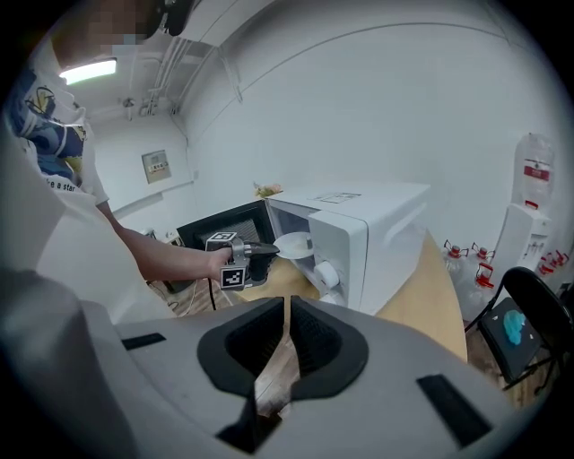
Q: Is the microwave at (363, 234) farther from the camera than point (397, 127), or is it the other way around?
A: The more distant is point (397, 127).
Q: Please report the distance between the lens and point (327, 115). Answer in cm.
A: Depth: 80 cm.
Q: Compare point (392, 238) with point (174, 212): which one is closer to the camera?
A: Point (392, 238) is nearer the lens.
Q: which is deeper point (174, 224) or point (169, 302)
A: Point (174, 224), by depth.
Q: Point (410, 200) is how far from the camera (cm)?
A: The camera is 17 cm from point (410, 200).
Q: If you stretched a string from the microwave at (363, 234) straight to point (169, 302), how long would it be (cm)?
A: Straight line: 224 cm.
